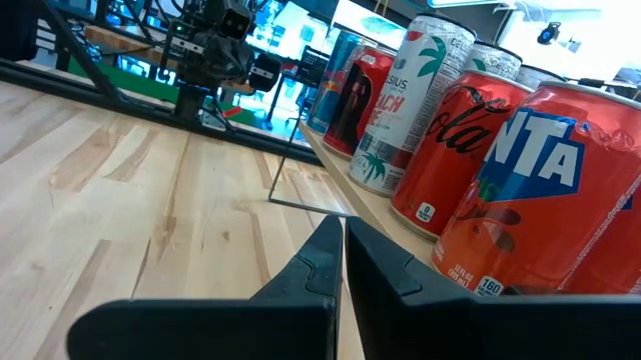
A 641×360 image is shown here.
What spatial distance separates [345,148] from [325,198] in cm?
26.0

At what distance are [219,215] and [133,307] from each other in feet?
1.36

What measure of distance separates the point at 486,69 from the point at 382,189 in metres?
0.14

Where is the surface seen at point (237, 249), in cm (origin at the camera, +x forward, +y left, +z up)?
(38.0, 9.3, -8.4)

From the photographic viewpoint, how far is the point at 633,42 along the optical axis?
327.7 cm

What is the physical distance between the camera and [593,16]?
3.51m

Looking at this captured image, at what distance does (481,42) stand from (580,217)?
193mm

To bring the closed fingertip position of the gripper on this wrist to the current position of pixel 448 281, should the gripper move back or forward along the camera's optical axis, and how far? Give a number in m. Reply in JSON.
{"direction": "back", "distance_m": 0.045}

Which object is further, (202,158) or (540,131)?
(202,158)

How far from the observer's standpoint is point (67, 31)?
1.944ft

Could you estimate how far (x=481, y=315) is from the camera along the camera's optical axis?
3.4 cm

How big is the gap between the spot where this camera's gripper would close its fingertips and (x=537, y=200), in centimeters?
10.3

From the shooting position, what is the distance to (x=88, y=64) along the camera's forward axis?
0.61 metres

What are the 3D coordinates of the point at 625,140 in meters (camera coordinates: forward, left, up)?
(0.139, -0.132, 0.016)

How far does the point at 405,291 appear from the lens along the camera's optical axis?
6.0 cm

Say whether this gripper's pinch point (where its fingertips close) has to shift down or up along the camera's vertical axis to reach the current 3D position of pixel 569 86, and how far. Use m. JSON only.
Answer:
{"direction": "up", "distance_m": 0.061}

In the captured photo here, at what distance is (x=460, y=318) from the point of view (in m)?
0.04

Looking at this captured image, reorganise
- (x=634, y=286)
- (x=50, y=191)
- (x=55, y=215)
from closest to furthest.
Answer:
(x=634, y=286) → (x=55, y=215) → (x=50, y=191)

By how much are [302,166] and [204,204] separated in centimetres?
32.8

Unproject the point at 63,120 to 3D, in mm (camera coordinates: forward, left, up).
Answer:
(508, 401, 90)

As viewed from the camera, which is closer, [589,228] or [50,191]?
[589,228]

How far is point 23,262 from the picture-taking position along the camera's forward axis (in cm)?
26.2

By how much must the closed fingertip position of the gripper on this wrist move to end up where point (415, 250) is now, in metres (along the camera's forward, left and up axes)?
(0.102, -0.053, -0.029)

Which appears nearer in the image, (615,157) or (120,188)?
(615,157)

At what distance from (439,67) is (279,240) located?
0.924 ft

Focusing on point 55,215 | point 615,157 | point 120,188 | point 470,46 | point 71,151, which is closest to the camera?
point 615,157

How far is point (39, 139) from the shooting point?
1.425 feet
